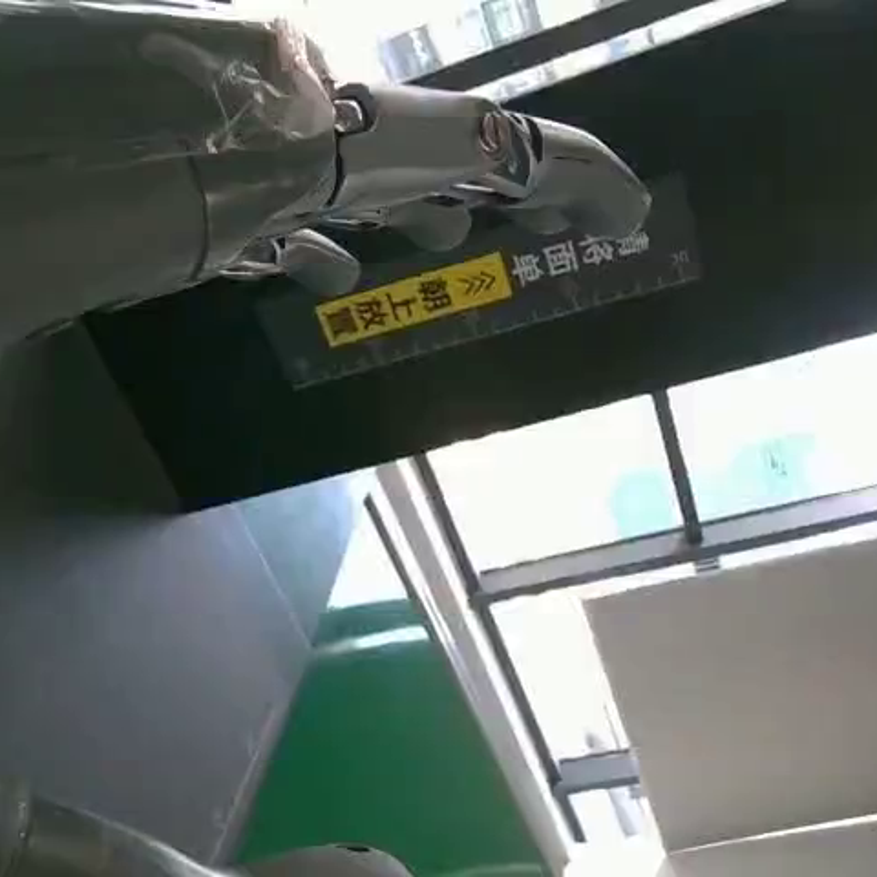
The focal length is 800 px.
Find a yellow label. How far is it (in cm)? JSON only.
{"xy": [399, 306], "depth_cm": 35.2}
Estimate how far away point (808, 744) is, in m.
2.544
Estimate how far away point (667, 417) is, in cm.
228.3
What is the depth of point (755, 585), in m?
2.342
